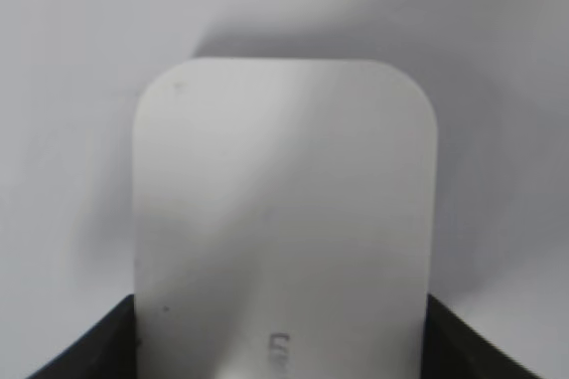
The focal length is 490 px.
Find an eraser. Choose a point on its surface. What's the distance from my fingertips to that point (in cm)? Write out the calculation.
Where the fingertips would meet: pixel (276, 326), depth ≈ 12.1 cm
Eraser: pixel (284, 262), depth ≈ 9.8 cm
Ahead = object depth - fingertip depth = 9.8 - 12.1 = -2.3 cm
Right of the fingertips ≈ 0.2 cm
Down from the fingertips ≈ -1.7 cm
Total distance = sqrt(ahead^2 + right^2 + down^2) = sqrt((-2.3)^2 + 0.2^2 + (-1.7)^2) = 2.9 cm
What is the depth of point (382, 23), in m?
0.123
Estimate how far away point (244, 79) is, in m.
0.095
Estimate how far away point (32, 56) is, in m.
0.131
